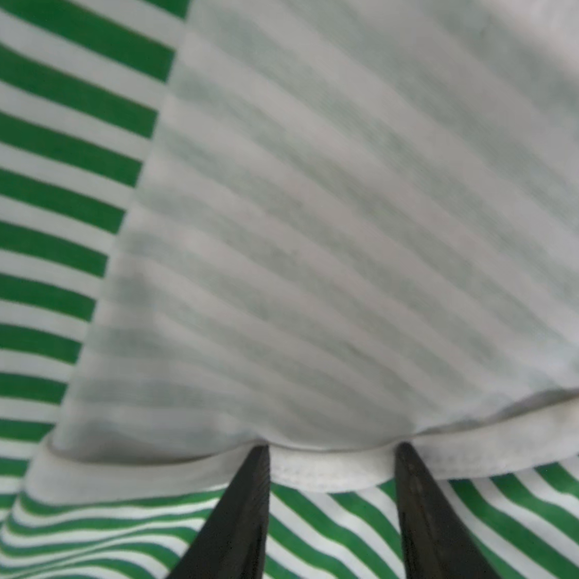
If the gripper moves 1 inch in the direction it points, is it still short of the green-striped garment seen at (329,226), or not? Yes or no?
=> no
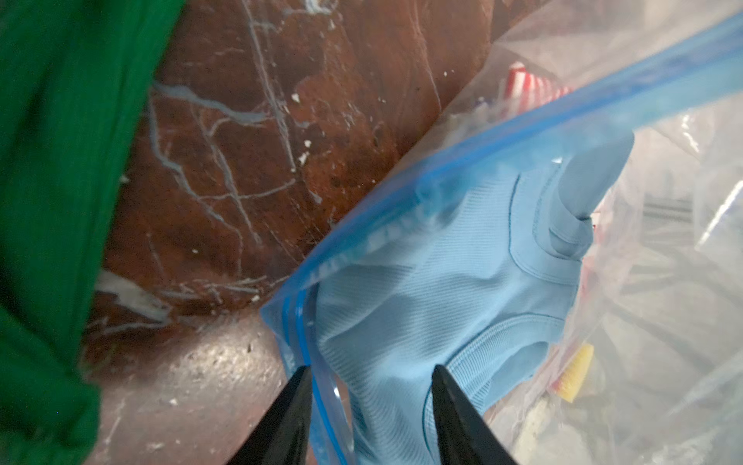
If the gripper moves 3 inches in the direction it points, is it still short of the blue garment seen at (460,297), or not? Yes or no?
=> no
